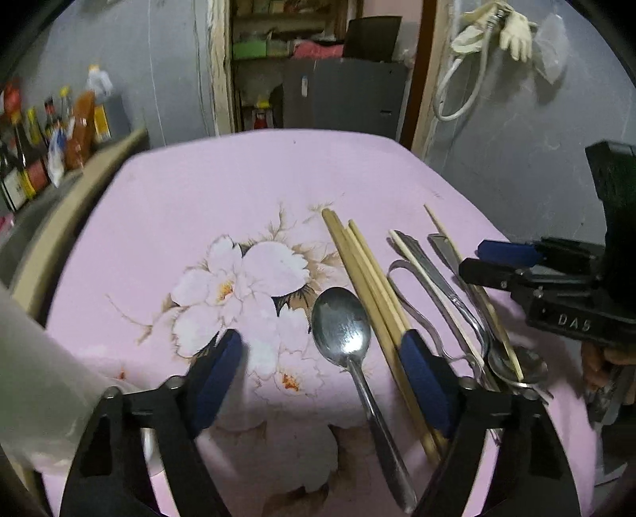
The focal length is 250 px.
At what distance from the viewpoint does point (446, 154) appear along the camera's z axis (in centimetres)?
81.1

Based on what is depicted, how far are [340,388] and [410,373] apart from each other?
41 mm

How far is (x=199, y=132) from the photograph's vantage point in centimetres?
55.3

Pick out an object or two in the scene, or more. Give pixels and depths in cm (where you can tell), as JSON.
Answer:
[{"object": "doorway", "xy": [318, 63], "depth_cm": 74.7}, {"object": "pink flowered tablecloth", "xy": [238, 190], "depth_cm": 22.5}, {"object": "steel spoon", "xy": [345, 329], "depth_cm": 13.2}, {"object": "thin single chopstick", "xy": [456, 255], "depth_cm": 18.4}, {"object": "white utensil holder", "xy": [35, 382]}]

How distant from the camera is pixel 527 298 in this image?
0.104m

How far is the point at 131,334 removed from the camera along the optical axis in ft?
0.411

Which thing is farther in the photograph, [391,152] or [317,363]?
[391,152]

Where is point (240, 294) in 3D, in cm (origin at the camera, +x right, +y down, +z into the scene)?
(-5.1, 1.7, 15.1)

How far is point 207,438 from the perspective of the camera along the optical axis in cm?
9.3

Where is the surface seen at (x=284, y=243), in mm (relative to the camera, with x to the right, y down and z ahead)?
(-27, -19, 183)

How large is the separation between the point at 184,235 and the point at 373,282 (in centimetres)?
15.7

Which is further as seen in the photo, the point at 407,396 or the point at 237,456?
the point at 407,396

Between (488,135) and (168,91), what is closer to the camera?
(168,91)

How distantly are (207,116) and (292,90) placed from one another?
72.7cm

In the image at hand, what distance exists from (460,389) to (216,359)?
93mm

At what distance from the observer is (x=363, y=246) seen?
0.608ft

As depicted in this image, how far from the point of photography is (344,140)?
0.329 m

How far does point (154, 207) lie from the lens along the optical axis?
0.207 meters
